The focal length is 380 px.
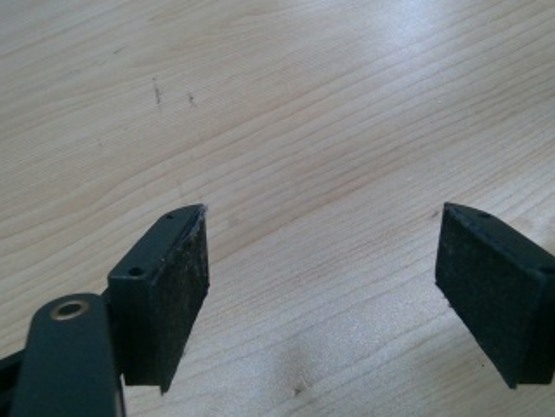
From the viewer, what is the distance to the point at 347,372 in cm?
13.9

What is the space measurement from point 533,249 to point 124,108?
249mm

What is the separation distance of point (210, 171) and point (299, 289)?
86 mm

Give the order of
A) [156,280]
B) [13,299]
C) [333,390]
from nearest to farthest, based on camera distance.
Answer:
[156,280] < [333,390] < [13,299]

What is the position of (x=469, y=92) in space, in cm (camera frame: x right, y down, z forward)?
(10.1, -6.1, 19.5)

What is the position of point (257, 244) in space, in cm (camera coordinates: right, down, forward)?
(-0.9, 1.7, 17.7)

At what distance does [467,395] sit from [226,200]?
0.132 meters

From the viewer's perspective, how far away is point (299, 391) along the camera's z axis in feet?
0.458

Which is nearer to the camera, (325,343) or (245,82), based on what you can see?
(325,343)

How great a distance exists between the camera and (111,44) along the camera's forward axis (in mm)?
303

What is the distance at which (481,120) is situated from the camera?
184mm

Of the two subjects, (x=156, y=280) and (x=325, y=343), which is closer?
(x=156, y=280)

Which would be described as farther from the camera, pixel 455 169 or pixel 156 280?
pixel 455 169

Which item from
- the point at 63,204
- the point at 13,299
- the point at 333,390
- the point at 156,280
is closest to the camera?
the point at 156,280

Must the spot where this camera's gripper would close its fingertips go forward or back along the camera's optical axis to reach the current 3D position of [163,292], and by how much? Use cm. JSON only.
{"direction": "back", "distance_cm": 3.9}

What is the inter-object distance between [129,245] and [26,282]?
58 mm

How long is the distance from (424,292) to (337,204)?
0.055 meters

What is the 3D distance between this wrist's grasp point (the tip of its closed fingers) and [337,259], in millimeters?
54

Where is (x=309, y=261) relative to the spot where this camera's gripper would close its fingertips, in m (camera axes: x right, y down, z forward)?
(0.002, 0.016, 0.053)

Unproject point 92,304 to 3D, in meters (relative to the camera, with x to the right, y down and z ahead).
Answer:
(-0.033, 0.017, 0.068)

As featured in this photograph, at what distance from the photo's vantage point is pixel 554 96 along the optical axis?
18.2 centimetres

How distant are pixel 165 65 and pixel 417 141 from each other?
18.5 centimetres

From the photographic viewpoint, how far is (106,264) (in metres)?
0.190

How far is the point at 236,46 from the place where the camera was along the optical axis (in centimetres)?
26.3

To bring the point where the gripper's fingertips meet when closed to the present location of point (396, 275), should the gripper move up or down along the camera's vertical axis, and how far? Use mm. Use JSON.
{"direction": "down", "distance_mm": 20}

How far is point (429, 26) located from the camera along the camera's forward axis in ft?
0.752

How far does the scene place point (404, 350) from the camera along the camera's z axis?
0.454ft
